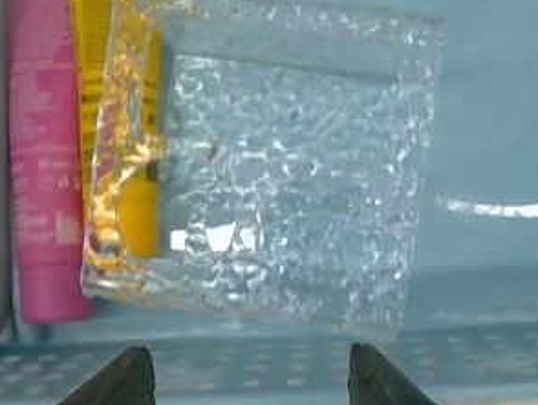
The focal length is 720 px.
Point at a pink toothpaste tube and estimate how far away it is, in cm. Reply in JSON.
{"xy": [43, 74], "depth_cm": 28.6}
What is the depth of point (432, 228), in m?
0.294
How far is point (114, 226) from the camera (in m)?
0.275
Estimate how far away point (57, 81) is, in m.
0.285
